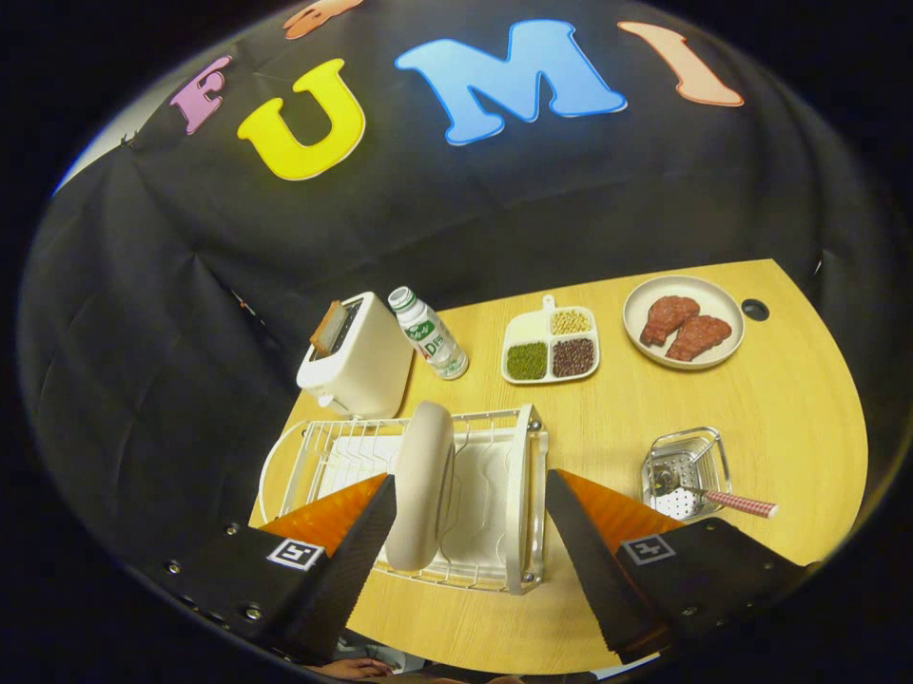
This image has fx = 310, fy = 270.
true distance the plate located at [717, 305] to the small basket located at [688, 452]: 0.304m.
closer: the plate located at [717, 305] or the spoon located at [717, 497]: The spoon.
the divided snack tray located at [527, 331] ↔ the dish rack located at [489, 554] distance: 0.406m.
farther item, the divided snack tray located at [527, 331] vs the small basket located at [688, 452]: The divided snack tray.
